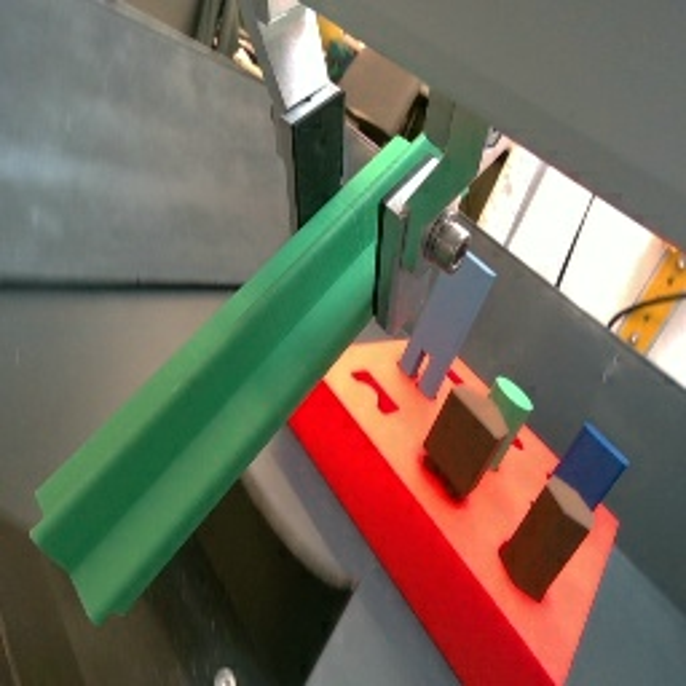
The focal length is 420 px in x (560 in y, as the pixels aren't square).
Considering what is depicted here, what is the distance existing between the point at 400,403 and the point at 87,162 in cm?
30.8

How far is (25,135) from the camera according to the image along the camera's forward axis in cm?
32.1

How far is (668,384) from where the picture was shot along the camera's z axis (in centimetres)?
45.7

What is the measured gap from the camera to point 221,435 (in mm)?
121

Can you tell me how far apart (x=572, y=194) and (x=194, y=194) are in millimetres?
507

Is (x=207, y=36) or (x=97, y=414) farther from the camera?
(x=207, y=36)

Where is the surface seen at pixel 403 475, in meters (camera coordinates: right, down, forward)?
(0.046, 0.067, 0.282)

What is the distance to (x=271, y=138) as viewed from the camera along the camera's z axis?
1.771ft

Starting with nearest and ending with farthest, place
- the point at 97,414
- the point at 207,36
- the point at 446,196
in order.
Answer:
the point at 446,196
the point at 97,414
the point at 207,36

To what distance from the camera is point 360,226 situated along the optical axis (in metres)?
0.141

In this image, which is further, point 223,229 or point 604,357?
point 604,357

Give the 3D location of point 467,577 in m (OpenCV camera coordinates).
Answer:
(0.080, 0.107, 0.252)

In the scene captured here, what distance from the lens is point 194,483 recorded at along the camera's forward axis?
0.379 feet

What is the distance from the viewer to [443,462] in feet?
0.950

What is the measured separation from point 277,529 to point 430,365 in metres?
0.219

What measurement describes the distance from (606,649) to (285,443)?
0.295 m

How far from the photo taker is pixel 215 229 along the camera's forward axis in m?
0.447

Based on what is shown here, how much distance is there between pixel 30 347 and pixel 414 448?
0.271 metres

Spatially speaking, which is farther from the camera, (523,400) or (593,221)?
(593,221)

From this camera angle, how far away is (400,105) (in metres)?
1.838

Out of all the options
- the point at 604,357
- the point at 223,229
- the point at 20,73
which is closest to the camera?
the point at 20,73

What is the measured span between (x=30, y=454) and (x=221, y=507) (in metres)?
0.110

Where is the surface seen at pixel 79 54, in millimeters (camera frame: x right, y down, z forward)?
(-224, -189, 362)
